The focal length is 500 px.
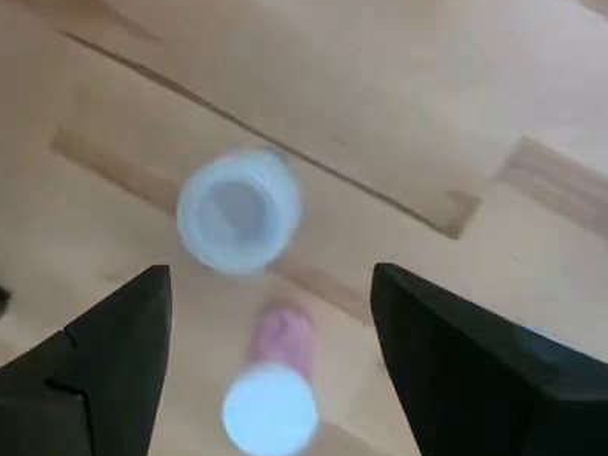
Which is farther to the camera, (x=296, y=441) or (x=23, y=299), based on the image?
(x=23, y=299)

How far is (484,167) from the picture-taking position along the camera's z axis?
183 mm

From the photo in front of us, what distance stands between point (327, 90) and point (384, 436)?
134mm

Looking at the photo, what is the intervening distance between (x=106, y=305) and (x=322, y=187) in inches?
4.57

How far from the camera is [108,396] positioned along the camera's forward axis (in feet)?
0.208

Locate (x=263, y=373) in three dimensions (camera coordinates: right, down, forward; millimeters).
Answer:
(-12, 40, 139)

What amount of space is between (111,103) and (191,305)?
0.085 metres

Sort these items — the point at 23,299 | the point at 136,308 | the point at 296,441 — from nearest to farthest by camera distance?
the point at 136,308 < the point at 296,441 < the point at 23,299

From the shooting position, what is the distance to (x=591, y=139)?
0.180 meters

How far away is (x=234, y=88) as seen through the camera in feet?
0.591

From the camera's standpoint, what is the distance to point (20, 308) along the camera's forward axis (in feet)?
0.659

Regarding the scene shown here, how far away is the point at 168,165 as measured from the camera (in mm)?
186

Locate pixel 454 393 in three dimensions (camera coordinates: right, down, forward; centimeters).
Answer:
(2.3, 2.5, 8.1)

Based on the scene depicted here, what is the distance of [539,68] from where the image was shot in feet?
0.577

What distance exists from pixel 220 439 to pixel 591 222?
16.1 centimetres

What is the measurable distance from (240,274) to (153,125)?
0.066m

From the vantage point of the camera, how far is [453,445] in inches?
3.27

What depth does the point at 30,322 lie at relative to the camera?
20.2 centimetres

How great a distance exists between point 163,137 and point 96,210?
0.041 m

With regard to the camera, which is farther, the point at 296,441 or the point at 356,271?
the point at 356,271

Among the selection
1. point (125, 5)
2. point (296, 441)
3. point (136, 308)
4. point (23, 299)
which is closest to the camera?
point (136, 308)

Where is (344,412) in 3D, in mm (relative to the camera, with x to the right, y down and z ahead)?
(15, 72, 203)

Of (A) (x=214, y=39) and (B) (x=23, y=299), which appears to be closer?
(A) (x=214, y=39)
